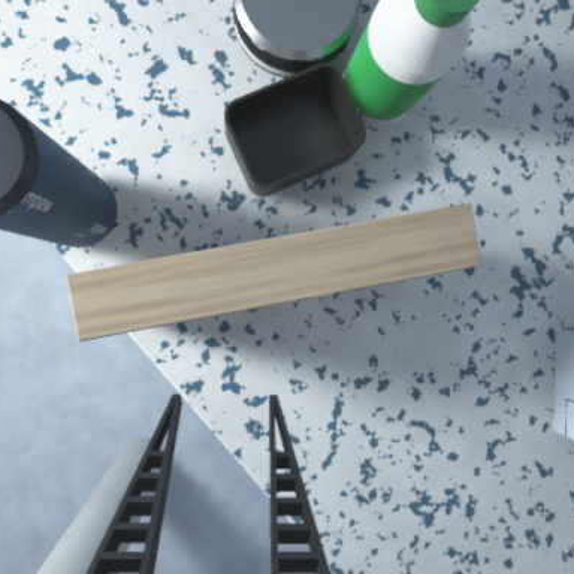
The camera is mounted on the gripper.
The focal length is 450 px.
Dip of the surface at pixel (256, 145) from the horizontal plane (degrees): 0
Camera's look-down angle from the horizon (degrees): 83
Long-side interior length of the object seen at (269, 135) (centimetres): 7.9
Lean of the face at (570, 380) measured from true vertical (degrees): 0
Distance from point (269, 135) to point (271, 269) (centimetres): 15.2
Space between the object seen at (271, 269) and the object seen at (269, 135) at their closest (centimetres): 4.1
